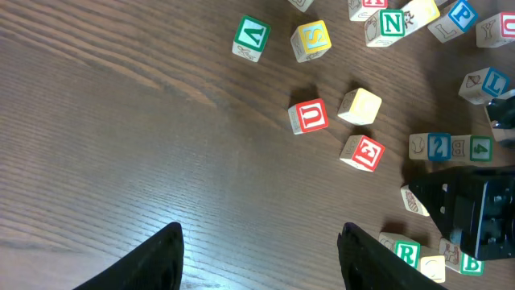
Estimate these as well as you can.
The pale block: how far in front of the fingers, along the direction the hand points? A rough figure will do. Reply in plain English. I'd say 19cm.
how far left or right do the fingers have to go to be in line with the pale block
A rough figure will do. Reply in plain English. It comes to 11cm right.
